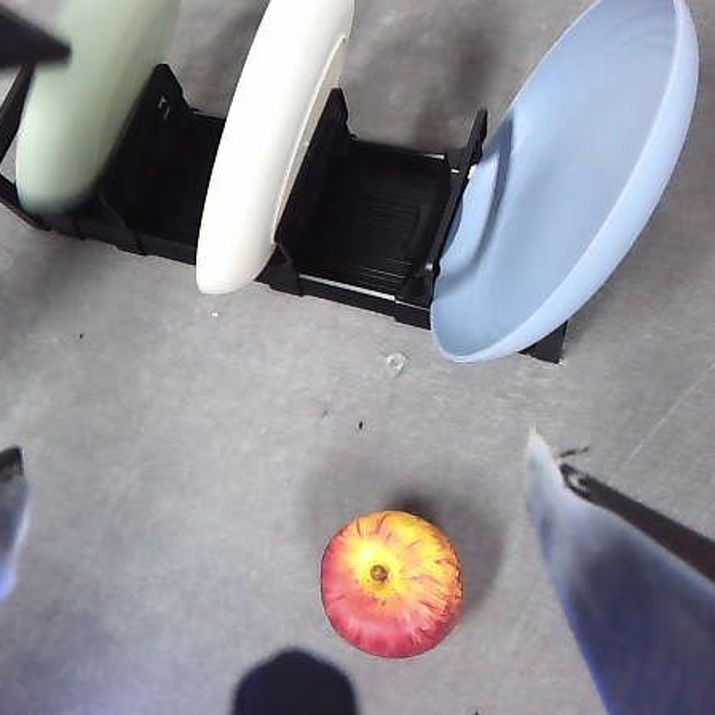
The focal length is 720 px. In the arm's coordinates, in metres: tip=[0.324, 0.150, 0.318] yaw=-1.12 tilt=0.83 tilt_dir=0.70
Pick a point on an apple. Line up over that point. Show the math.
Apple: pixel (393, 583)
Spot straight below the gripper: (407, 585)
Gap right in the image ≈ -0.007 m
Gap up in the image ≈ 0.001 m
Image right, in the arm's axes = (cos(yaw), sin(yaw)) = (cos(-1.12), sin(-1.12)) = (0.436, -0.900)
Image up, in the arm's axes = (-sin(yaw), cos(yaw)) = (0.900, 0.436)
Move = gap right · image right + gap up · image up = -0.007 · (0.436, -0.900) + 0.001 · (0.900, 0.436) = (-0.002, 0.007) m
Target = tip + move = (0.324, 0.150) + (-0.002, 0.007) = (0.322, 0.157) m
Distance to move = √((-0.002)² + 0.007²) = 0.007 m
Lined up before moving (within 0.02 m)? 0.007 < 0.02, so yes
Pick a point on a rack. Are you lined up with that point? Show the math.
Rack: pixel (351, 221)
Spot straight below the gripper: (407, 585)
Gap right in the image ≈ -0.027 m
Gap up in the image ≈ 0.235 m
Image right, in the arm's axes = (cos(yaw), sin(yaw)) = (cos(-1.12), sin(-1.12)) = (0.436, -0.900)
Image up, in the arm's axes = (-sin(yaw), cos(yaw)) = (0.900, 0.436)
Move = gap right · image right + gap up · image up = -0.027 · (0.436, -0.900) + 0.235 · (0.900, 0.436) = (0.200, 0.127) m
Target = tip + move = (0.324, 0.150) + (0.200, 0.127) = (0.524, 0.277) m
Distance to move = √(0.200² + 0.127²) = 0.237 m
Lined up (within 0.02 m)? 0.237 ≥ 0.02, so no
